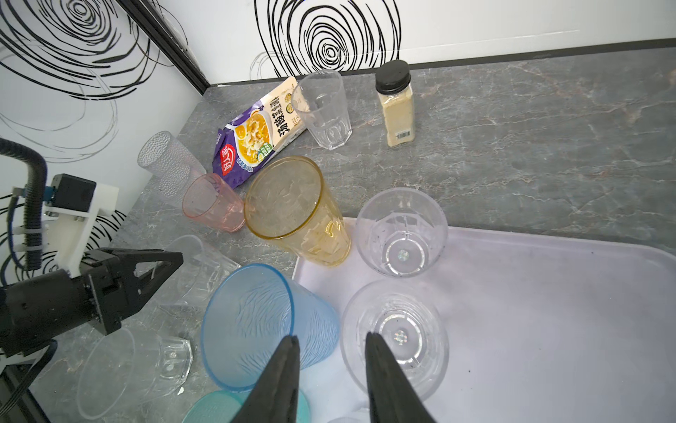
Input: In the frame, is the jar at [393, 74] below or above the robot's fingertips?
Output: In the frame, the jar at [393, 74] is above the robot's fingertips.
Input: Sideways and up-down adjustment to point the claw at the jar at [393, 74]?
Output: Move 8.0 cm to the right and 9.5 cm up.
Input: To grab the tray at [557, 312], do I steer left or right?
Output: For the tray at [557, 312], it's right.
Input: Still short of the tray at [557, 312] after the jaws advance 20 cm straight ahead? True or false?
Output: False
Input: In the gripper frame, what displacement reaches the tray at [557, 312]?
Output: The fingertips will meet the tray at [557, 312] after a gripper-frame move of 21.9 cm to the right, 9.5 cm down and 9.6 cm forward.
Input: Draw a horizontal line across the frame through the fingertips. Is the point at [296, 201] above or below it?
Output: In the frame, the point at [296, 201] is above the fingertips.
